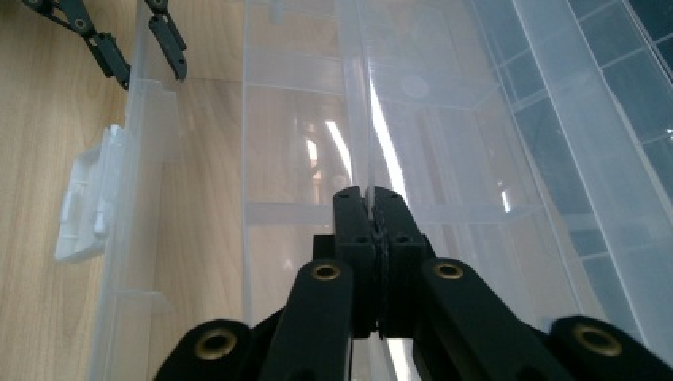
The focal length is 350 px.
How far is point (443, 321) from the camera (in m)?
0.061
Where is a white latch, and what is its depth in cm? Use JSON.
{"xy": [103, 162], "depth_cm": 18.4}
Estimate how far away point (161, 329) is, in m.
0.240
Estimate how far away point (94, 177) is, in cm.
20.9
